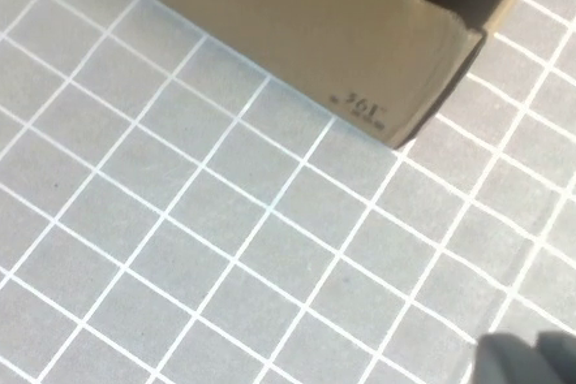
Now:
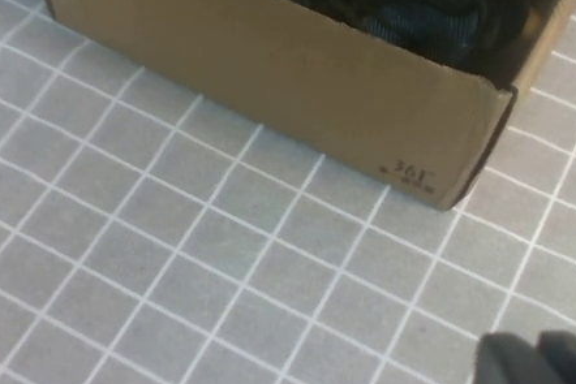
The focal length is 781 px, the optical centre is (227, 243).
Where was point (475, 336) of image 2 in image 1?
[400, 293]
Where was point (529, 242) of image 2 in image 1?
[467, 197]
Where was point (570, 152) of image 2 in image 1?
[521, 106]
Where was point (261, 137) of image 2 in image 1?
[201, 53]
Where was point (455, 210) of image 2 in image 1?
[397, 155]
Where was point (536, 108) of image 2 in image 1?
[495, 54]
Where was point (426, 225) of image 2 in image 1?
[365, 169]
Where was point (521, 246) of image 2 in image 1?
[459, 201]
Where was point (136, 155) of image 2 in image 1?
[60, 57]
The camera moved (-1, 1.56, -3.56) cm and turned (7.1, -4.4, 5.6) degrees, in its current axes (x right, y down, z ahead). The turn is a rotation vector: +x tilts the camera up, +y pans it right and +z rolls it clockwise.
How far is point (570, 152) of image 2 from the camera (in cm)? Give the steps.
Same point in image 1: (521, 106)
Lens distortion: small
With the camera's turn undone = (521, 106) rotated by (-7.1, 4.4, -5.6) degrees = (576, 170)
Parallax in y = 170 − 152 = 18 px
Pixels from centre = 170 − 243 = -73 px
Depth = (focal length × move down − pixels from centre × move ahead) ÷ parallax = (781 × 1.56 − (-73) × (-3.56)) ÷ 18 = (1218.36 − 259.88) ÷ 18 = 958.48 ÷ 18 = 53.2 cm
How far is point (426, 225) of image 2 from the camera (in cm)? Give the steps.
Same point in image 1: (365, 169)
Lens distortion: small
With the camera's turn undone = (365, 169) rotated by (-7.1, 4.4, -5.6) degrees = (424, 249)
Parallax in y = 249 − 225 = 24 px
Pixels from centre = 249 − 243 = 6 px
Depth = (focal length × move down − pixels from centre × move ahead) ÷ parallax = (781 × 1.56 − 6 × (-3.56)) ÷ 24 = (1218.36 − (-21.36)) ÷ 24 = 1239.72 ÷ 24 = 51.7 cm
